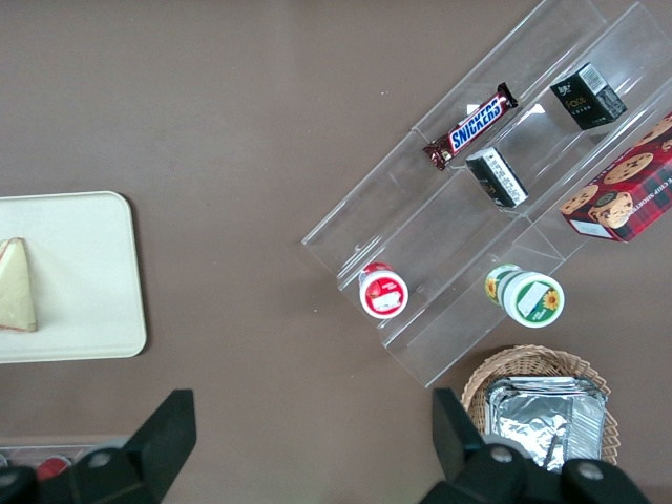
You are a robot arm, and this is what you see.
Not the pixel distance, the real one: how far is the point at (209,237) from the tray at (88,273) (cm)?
19.1cm
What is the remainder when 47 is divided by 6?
The remainder is 5.
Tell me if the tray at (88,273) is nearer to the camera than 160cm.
yes
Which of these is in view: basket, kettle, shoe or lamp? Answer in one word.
Basket
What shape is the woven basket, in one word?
Round
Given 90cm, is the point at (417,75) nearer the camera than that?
yes
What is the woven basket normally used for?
Holding or carrying things
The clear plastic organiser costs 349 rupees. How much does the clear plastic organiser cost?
349 rupees
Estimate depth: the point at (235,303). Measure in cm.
63.6cm
